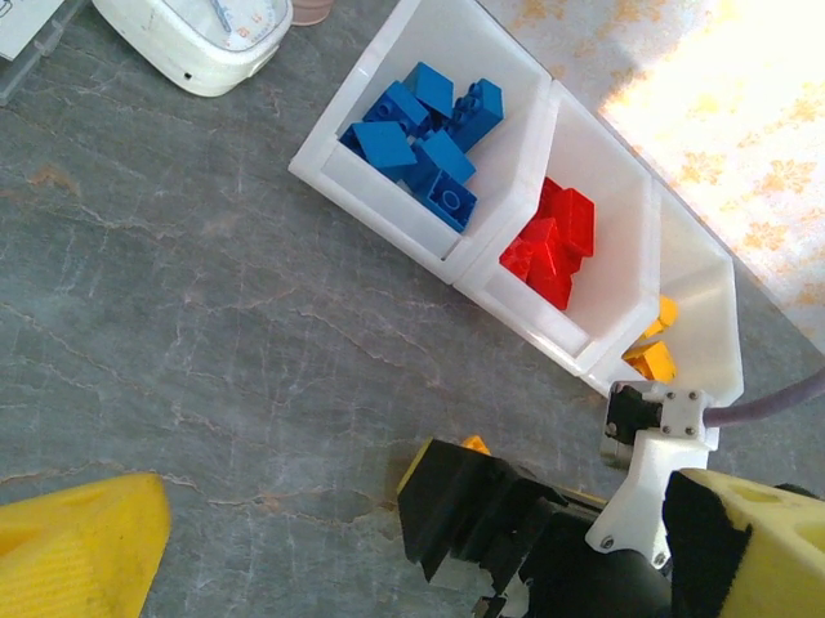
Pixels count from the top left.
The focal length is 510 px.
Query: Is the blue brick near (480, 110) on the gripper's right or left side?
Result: right
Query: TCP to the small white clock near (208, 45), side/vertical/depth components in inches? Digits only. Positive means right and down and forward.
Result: -4.2, -3.2, 8.7
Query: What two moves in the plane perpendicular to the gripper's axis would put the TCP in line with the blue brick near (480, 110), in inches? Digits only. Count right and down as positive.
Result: 1.9, -1.7
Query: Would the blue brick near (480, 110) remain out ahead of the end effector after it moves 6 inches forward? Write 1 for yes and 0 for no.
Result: 1
